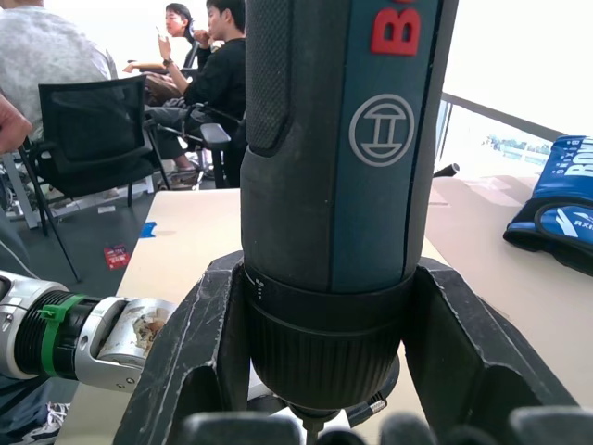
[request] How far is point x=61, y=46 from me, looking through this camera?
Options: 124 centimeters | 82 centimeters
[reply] 124 centimeters
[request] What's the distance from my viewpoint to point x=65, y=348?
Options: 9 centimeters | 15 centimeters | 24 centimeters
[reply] 24 centimeters
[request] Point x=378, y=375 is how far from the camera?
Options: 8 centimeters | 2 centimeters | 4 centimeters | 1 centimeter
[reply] 8 centimeters
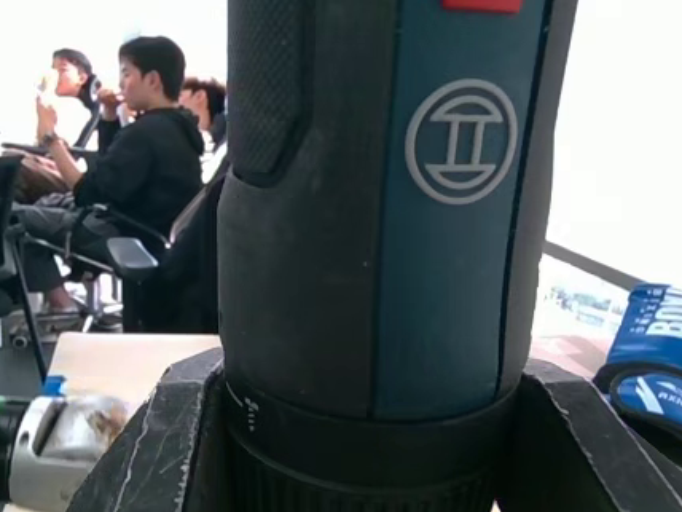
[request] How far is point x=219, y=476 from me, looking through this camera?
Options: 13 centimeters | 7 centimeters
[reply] 7 centimeters
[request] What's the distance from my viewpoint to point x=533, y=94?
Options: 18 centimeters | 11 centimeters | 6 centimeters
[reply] 6 centimeters
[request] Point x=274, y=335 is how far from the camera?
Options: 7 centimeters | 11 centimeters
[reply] 7 centimeters
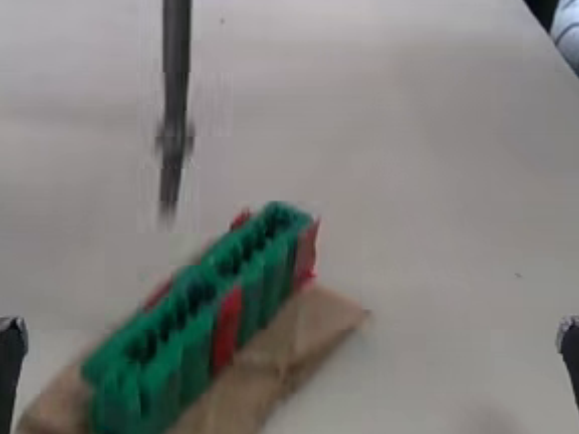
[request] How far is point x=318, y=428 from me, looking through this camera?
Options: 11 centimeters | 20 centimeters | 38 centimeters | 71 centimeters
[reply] 11 centimeters
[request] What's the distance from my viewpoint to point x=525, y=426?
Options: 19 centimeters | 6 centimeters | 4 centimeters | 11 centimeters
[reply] 11 centimeters
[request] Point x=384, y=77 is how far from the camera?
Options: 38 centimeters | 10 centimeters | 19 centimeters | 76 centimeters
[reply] 19 centimeters
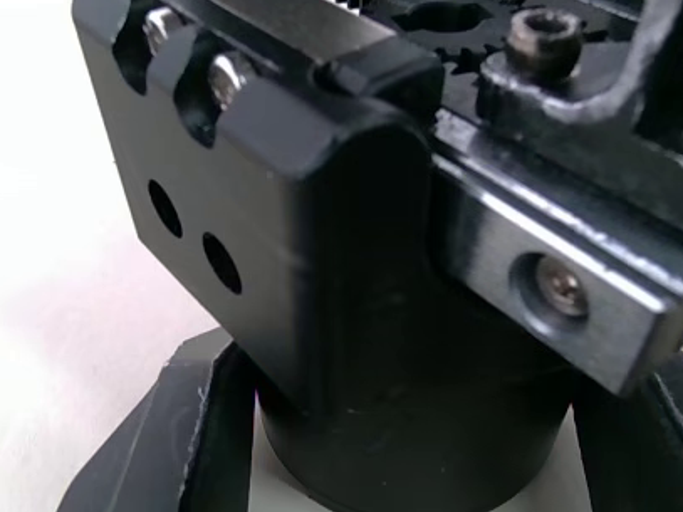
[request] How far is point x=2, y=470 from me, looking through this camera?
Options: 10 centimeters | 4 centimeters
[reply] 10 centimeters
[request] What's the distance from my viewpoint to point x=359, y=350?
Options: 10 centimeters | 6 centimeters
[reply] 6 centimeters
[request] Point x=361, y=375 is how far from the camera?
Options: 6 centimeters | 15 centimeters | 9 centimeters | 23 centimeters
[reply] 6 centimeters
